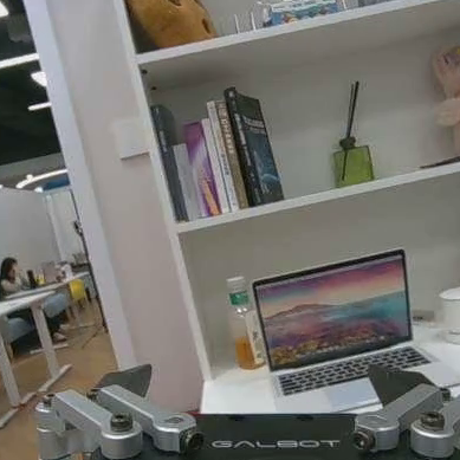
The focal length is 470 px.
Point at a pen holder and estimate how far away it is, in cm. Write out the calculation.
Location: (360, 172)
Edge pixels: (334, 169), (371, 163)
Span in pixels = √((371 - 334)² + (169 - 163)²) = 37 px
True span ≈ 9.1 cm
Distance from the camera = focal length · true span / span in pixels = 470 · 9.1 / 37 = 115.6 cm
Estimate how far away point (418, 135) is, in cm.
116.7
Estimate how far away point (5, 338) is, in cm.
461.8
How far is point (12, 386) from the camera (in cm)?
331.4
